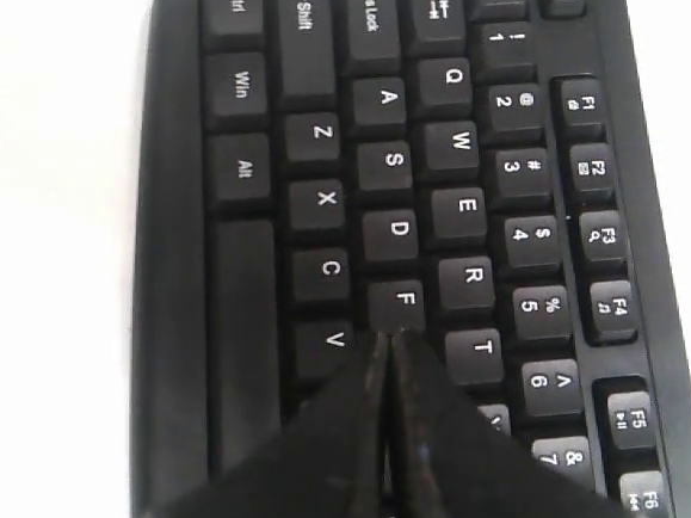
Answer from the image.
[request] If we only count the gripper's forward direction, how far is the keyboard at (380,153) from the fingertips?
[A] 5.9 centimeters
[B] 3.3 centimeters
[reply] A
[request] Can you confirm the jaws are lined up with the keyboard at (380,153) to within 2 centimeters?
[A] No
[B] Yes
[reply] A
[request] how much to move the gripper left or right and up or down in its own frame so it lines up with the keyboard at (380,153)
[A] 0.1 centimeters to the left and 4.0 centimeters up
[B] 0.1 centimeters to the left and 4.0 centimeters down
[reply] A
